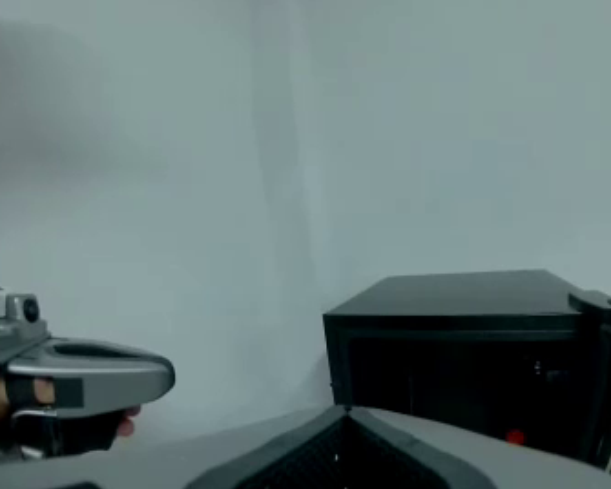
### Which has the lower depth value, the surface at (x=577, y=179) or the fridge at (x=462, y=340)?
the fridge at (x=462, y=340)

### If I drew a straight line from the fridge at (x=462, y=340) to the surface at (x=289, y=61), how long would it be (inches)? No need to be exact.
33 inches

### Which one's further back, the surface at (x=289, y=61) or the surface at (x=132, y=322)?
the surface at (x=289, y=61)

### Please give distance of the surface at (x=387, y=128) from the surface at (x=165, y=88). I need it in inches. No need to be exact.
21 inches

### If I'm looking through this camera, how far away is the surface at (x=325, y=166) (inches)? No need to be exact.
29 inches

